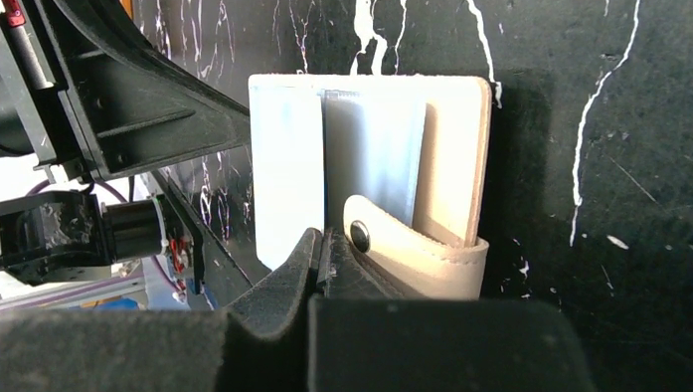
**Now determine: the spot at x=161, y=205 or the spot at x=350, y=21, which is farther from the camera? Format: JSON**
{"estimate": "spot at x=161, y=205"}

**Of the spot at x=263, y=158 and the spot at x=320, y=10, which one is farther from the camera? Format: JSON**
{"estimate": "spot at x=263, y=158"}

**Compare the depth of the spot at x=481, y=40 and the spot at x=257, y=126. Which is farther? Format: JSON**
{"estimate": "spot at x=257, y=126"}

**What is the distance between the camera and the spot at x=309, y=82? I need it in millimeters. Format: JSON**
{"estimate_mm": 172}

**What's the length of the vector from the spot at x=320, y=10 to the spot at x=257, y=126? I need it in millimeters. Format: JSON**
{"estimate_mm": 63}

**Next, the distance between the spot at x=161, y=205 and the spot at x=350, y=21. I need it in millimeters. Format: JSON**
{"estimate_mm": 365}

